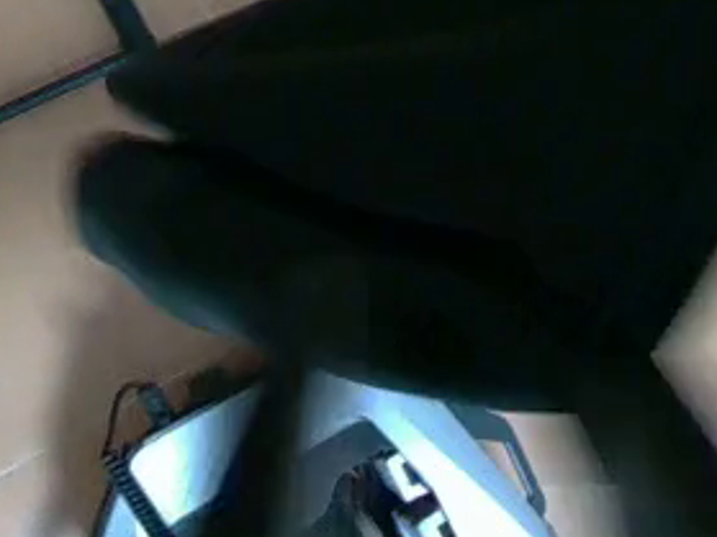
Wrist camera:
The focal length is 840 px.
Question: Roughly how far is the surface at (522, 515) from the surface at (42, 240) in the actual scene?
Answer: roughly 74.4 cm

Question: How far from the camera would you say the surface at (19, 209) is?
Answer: roughly 115.0 cm

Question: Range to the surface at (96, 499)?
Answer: roughly 115.2 cm

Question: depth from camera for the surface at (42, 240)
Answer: roughly 115.6 cm

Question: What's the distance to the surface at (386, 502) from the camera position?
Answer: roughly 108.8 cm

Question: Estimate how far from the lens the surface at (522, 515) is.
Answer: roughly 106.6 cm

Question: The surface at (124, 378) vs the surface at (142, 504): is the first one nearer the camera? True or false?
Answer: false

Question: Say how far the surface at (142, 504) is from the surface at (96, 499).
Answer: roughly 22.8 cm

